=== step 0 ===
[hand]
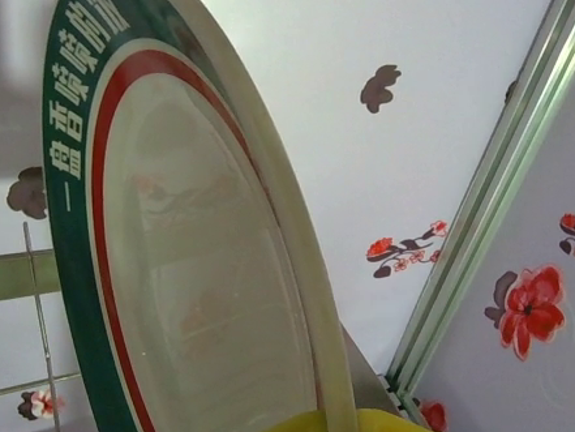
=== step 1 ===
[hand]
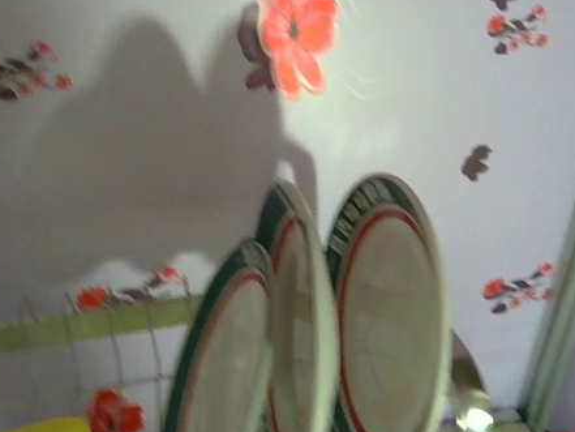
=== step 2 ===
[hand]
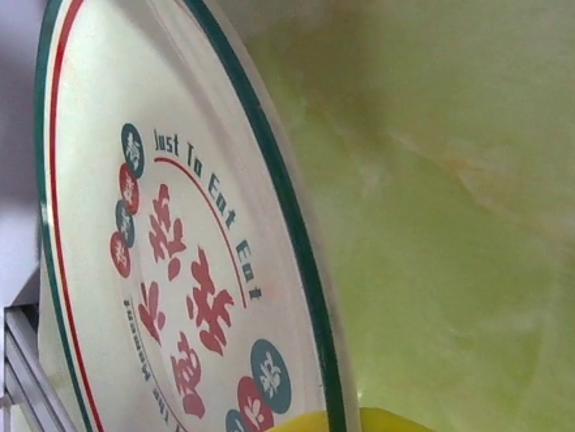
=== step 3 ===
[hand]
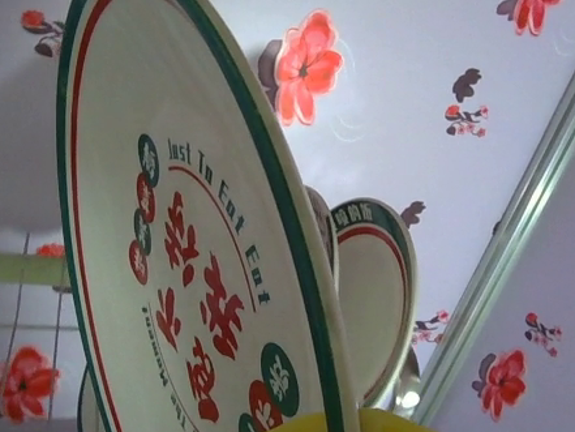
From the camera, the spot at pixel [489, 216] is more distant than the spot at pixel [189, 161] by 563 millimetres.
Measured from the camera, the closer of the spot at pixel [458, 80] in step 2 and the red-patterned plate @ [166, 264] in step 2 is the spot at pixel [458, 80] in step 2.
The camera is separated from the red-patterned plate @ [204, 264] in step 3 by 150 millimetres.
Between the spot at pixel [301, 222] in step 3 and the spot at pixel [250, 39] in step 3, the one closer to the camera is the spot at pixel [301, 222] in step 3.
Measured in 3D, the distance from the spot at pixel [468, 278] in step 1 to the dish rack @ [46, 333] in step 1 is 468 millimetres.
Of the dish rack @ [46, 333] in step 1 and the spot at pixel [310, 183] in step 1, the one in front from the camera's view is the dish rack @ [46, 333] in step 1.
